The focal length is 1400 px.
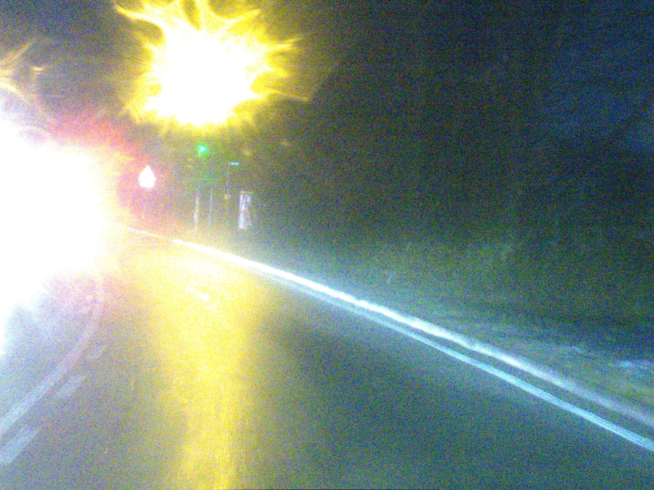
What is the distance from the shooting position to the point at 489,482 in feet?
26.6

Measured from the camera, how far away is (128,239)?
70914 millimetres

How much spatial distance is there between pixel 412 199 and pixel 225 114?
149 ft

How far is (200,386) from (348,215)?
18.0 metres

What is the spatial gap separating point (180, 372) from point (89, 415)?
295 cm

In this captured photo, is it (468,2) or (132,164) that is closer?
(468,2)

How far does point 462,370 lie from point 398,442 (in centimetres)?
439

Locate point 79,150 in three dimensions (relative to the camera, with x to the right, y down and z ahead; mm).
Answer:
(-12505, -4746, 70575)

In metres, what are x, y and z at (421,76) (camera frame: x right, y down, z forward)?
(2.00, -3.54, 29.63)

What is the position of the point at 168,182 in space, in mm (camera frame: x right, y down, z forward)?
(-8080, -3175, 71250)

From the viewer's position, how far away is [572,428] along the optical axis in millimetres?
10235

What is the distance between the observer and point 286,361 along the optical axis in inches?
564

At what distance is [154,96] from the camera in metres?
70.9

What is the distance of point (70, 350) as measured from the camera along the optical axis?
1509 cm

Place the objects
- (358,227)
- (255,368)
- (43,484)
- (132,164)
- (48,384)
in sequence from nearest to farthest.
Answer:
1. (43,484)
2. (48,384)
3. (255,368)
4. (358,227)
5. (132,164)

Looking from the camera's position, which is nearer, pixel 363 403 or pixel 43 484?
pixel 43 484

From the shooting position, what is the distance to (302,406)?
10940mm

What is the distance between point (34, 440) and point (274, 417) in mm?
1798

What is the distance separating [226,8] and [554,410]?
1573 cm

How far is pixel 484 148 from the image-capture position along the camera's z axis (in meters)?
26.5

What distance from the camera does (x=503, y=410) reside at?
428 inches

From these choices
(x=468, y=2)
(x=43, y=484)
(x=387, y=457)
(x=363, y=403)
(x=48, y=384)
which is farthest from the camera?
(x=468, y=2)

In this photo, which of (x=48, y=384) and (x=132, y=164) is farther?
(x=132, y=164)
